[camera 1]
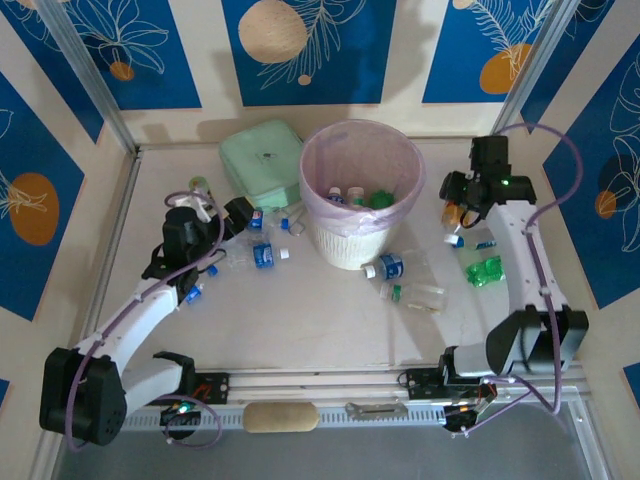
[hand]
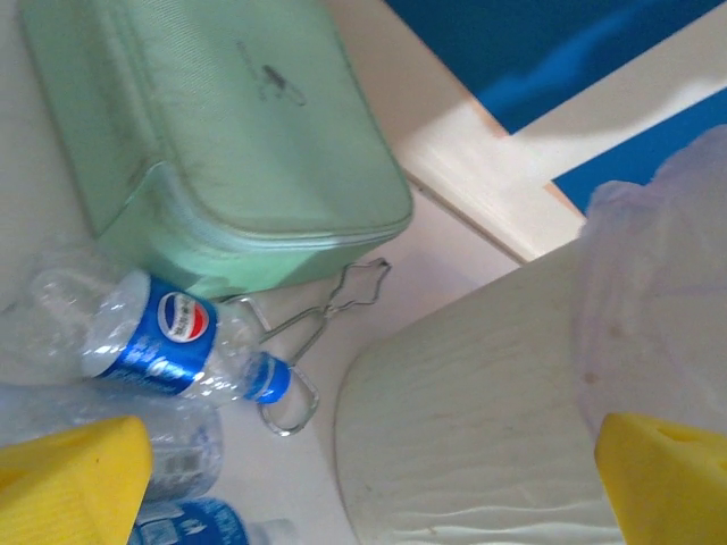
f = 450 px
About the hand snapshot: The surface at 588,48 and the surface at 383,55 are 22.7 cm apart.
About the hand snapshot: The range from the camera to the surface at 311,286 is 38.3 cm.
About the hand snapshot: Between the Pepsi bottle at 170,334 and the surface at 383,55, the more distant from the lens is the surface at 383,55.
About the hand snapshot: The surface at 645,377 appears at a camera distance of 19.1 cm.
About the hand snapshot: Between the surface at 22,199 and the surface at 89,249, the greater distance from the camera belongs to the surface at 22,199.
